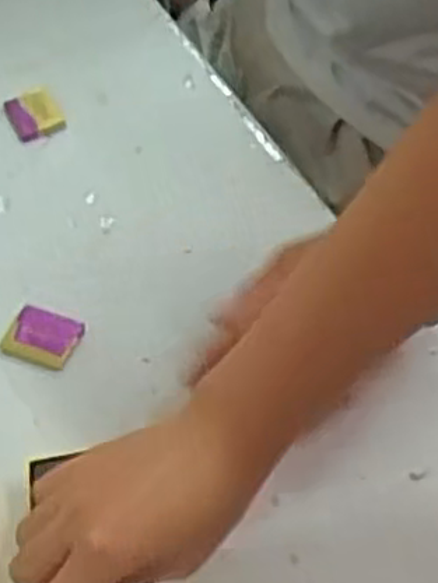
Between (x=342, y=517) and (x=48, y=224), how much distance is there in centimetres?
25.3

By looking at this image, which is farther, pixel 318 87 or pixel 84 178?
pixel 318 87

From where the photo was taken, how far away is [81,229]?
0.581 meters

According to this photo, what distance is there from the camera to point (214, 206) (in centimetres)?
60.3

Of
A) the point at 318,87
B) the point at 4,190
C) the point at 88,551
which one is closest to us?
the point at 88,551

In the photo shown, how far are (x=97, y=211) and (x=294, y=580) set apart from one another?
10.24 inches

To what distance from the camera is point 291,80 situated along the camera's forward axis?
30.84 inches

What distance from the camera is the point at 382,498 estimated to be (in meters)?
0.483

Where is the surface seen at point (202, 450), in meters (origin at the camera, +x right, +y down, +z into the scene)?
(-0.007, 0.064, 0.381)

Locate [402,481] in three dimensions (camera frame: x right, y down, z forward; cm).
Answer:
(9.4, 9.8, 48.8)

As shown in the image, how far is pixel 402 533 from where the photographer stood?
0.473m

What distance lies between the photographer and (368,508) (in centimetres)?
48.0

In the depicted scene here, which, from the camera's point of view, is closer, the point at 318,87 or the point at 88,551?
the point at 88,551

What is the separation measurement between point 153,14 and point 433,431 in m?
0.390

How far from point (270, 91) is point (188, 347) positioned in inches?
13.32

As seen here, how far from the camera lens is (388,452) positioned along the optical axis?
49.3 centimetres

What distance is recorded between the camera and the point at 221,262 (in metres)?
0.571

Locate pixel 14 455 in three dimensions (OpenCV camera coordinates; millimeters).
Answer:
(-109, 88, 505)

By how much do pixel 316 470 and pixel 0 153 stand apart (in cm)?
30.1

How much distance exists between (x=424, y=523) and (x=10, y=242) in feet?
0.958

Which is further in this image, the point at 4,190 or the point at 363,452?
the point at 4,190

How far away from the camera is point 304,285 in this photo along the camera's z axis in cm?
38.5

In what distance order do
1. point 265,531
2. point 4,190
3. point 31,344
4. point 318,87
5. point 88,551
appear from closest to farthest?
point 88,551, point 265,531, point 31,344, point 4,190, point 318,87
